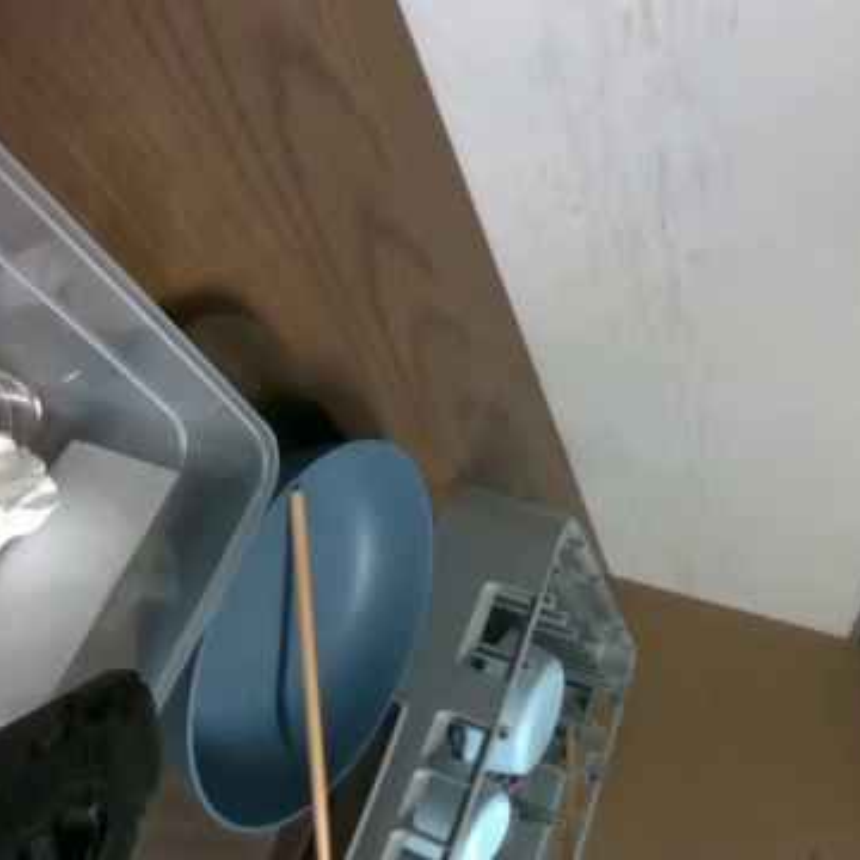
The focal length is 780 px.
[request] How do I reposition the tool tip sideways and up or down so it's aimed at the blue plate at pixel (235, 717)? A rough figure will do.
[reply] Left by 15 cm, down by 25 cm
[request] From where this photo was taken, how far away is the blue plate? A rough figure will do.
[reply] Approx. 41 cm
